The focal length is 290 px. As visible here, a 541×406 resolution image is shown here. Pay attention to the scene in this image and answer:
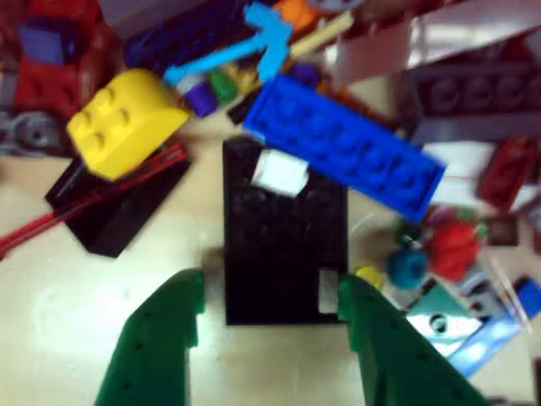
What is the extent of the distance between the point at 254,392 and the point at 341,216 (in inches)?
3.00

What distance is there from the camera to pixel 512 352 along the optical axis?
108mm

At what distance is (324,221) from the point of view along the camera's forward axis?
4.30 inches

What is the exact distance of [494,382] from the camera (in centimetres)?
10.9

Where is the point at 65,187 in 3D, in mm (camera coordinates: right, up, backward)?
(-73, 7, -105)

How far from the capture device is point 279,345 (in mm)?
114

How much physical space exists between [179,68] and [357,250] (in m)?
0.092

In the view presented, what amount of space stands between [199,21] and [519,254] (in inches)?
5.46

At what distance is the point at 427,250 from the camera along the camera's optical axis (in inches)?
4.19

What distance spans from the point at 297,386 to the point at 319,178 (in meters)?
0.081

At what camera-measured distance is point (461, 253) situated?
4.13 inches

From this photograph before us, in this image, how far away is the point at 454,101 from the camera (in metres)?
0.094

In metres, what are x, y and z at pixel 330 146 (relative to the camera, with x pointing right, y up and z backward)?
(0.021, 0.021, -0.101)

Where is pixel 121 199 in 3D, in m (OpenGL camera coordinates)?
(-0.052, 0.003, -0.104)

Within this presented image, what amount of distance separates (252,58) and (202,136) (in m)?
0.033

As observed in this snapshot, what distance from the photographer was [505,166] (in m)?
0.101

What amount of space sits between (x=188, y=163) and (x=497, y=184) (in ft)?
0.360

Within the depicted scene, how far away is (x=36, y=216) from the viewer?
115 millimetres
